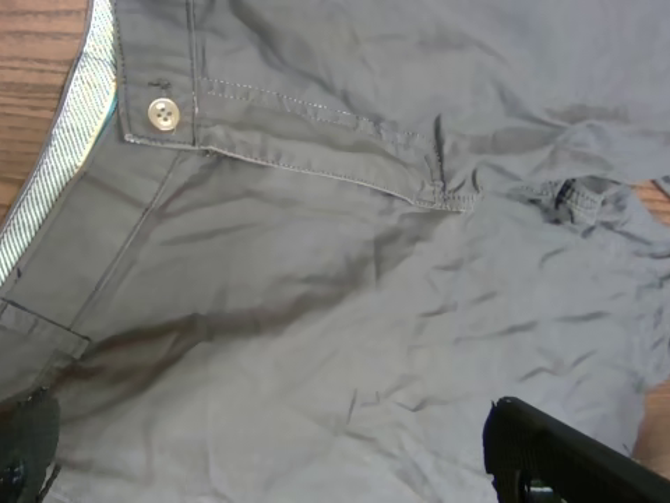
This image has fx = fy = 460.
Input: Identify whether the pale round button at x=159, y=115 is left or right of the gripper in the image.
Output: Left
Input: How far away along the pointing direction is the pale round button at x=159, y=115 from the gripper fingertips in cm? No need to be exact.
Output: Approximately 17cm
